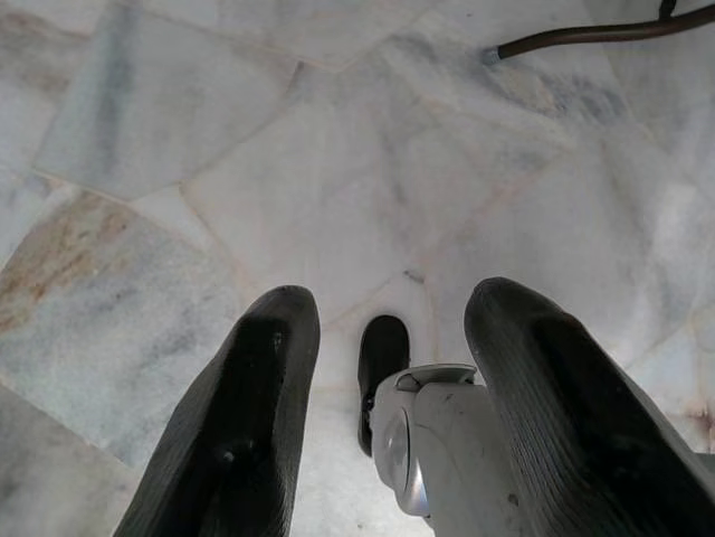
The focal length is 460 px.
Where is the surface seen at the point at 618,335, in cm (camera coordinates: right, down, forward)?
(37.3, 9.6, 65.8)

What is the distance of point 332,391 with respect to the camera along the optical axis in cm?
64.9

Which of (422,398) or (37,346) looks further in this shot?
(37,346)

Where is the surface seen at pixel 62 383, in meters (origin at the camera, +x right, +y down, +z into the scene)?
(-0.436, 0.166, 0.654)

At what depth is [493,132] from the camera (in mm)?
695

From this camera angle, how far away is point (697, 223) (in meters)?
0.679

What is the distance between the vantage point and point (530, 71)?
2.324ft

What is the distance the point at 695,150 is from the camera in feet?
2.270

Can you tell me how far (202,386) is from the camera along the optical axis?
6.6 cm

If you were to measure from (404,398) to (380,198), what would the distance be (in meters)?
0.414

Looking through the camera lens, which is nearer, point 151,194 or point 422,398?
point 422,398

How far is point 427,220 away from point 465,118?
0.174 metres

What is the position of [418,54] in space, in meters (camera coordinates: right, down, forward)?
(0.089, -0.338, 0.713)

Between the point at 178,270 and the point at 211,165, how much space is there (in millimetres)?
168

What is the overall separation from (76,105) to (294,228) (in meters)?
0.403

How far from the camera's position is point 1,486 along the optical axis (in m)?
0.636

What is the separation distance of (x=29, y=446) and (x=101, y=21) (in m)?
0.660

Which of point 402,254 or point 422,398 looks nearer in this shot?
point 422,398

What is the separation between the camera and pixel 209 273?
0.674 meters

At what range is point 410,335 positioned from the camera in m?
0.657

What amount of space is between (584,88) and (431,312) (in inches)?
16.78
